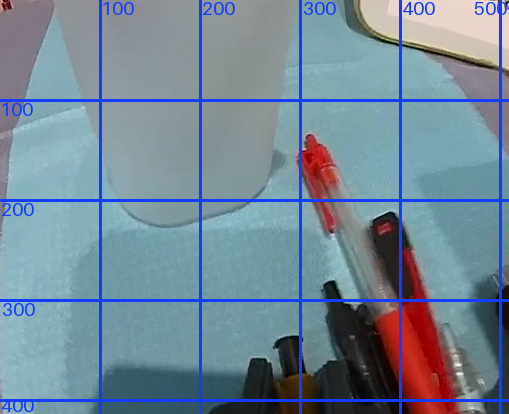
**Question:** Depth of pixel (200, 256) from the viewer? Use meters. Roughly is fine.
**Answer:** The z-distance from the camera to pixel (200, 256) is 0.15 m.

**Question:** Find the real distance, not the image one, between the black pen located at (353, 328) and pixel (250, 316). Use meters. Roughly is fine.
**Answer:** From the black pen located at (353, 328) to pixel (250, 316) it is 0.03 m.

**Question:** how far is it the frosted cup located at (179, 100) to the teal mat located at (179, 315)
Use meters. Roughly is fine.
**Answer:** Measured point to point, the frosted cup located at (179, 100) and the teal mat located at (179, 315) are 0.07 m apart.

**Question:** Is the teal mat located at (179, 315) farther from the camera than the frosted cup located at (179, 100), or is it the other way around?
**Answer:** As for the teal mat located at (179, 315) and the frosted cup located at (179, 100), the farther away is the teal mat.

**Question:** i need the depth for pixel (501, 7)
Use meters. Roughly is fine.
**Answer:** Pixel (501, 7) sits 0.22 m from the camera.

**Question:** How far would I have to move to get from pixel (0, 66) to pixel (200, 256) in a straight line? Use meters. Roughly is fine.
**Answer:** Pixel (200, 256) lies at a distance from pixel (0, 66) of about 0.21 m.

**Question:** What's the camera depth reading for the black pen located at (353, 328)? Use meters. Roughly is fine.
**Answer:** Along the camera's viewing axis, the black pen located at (353, 328) is 0.13 m out.

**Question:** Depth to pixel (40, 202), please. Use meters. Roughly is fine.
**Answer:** The camera's distance to pixel (40, 202) comes out to 0.16 m.

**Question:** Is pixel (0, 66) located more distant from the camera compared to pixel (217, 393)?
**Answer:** yes

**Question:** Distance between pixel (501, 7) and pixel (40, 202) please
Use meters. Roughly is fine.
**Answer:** The actual distance between pixel (501, 7) and pixel (40, 202) is close to 0.30 m.

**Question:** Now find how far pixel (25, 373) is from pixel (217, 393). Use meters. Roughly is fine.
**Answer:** The distance from pixel (217, 393) to pixel (25, 373) is 0.07 m.

